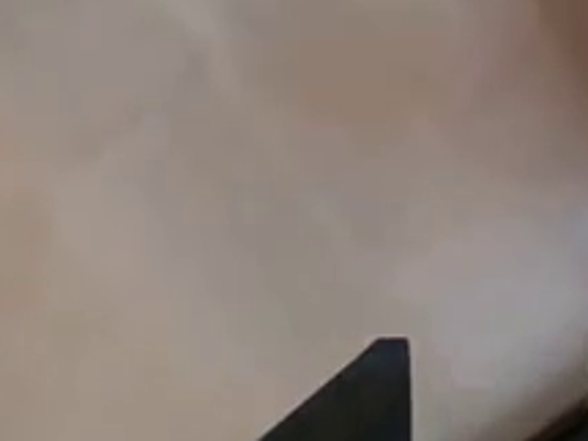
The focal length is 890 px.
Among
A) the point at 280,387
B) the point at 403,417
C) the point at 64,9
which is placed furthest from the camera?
the point at 280,387

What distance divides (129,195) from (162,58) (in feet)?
0.115

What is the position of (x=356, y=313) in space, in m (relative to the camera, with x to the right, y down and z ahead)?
(0.017, 0.025, 0.234)

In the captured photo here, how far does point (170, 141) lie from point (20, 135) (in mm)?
36

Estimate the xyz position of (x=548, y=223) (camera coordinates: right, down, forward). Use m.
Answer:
(0.067, 0.001, 0.227)

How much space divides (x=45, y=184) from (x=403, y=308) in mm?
95

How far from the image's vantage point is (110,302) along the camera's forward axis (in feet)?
0.770

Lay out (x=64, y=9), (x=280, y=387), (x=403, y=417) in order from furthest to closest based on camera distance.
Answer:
1. (x=280, y=387)
2. (x=64, y=9)
3. (x=403, y=417)

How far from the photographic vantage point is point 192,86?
22.1 cm

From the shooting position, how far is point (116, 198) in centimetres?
22.8

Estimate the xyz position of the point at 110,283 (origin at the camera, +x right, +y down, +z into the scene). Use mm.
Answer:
(-46, 16, 234)

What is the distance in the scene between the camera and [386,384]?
0.289ft

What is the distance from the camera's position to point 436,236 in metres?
0.228

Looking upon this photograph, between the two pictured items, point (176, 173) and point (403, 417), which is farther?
point (176, 173)

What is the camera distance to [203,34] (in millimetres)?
218

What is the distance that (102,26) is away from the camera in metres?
0.218

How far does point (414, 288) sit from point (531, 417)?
0.168 feet

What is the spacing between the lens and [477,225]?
227 millimetres

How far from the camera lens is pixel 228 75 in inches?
8.65

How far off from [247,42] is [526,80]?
70 mm

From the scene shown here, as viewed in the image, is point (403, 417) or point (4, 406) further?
point (4, 406)
